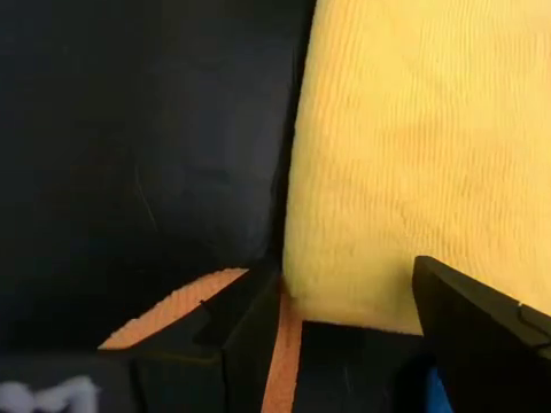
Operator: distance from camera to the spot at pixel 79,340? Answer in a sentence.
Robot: From where the picture was taken, the spot at pixel 79,340 is about 10.3 centimeters away.
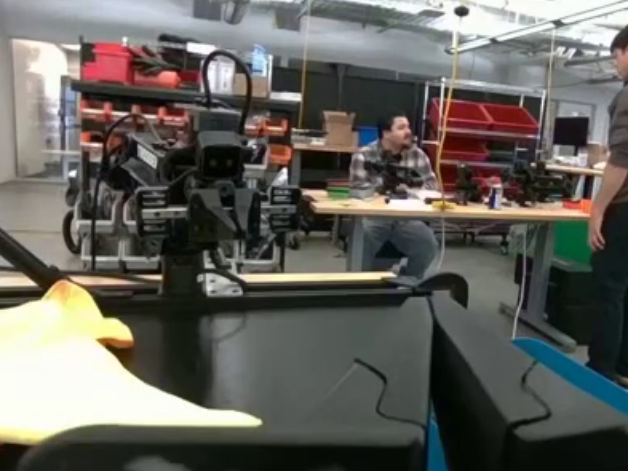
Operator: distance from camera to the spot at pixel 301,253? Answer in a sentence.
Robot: From where the picture was taken, the spot at pixel 301,253 is about 388.8 centimeters away.
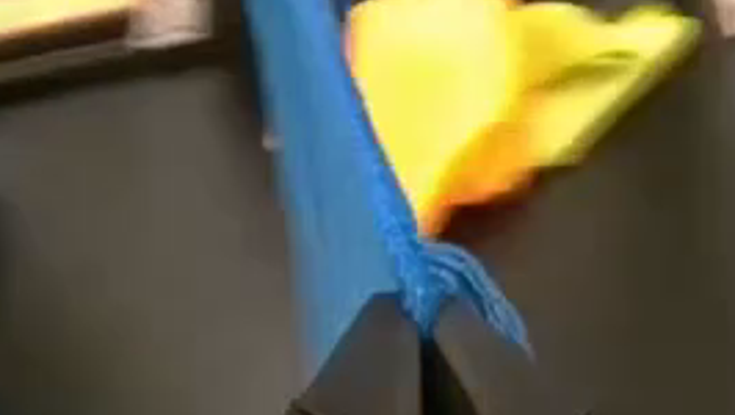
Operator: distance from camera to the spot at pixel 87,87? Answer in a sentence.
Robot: From where the picture was taken, the spot at pixel 87,87 is about 72.3 centimeters away.
